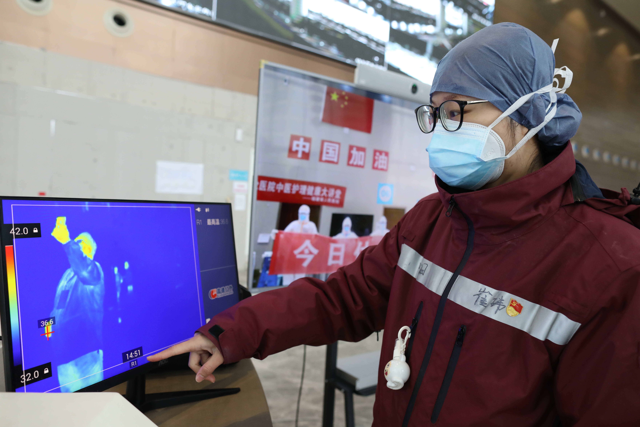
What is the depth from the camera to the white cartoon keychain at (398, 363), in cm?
79.1
